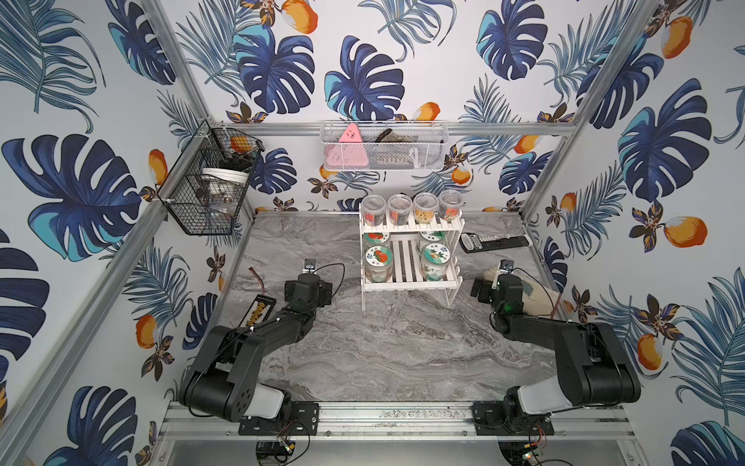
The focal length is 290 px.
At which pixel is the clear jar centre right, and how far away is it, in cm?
(451, 202), 79.8 cm
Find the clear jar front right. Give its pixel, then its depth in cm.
(426, 205), 79.4 cm
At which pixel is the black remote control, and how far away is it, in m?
(469, 242), 1.145 m
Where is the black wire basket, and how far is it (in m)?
(213, 189), 0.926 m
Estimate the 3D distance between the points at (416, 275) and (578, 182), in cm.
58.2
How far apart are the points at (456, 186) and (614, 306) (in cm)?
64.4
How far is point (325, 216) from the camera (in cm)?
124.8
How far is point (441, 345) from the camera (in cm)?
89.3
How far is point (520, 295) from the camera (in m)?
0.733
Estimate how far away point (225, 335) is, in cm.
47.7
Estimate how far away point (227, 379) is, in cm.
44.1
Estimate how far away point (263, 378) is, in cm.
82.7
